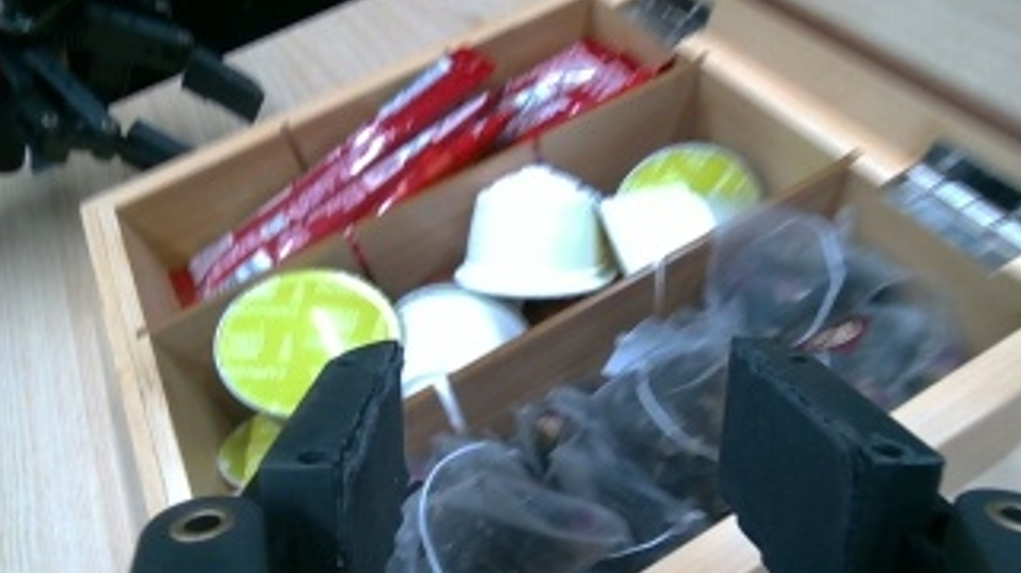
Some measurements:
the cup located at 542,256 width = 4 cm
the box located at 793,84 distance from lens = 23 cm
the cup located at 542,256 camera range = 21 cm
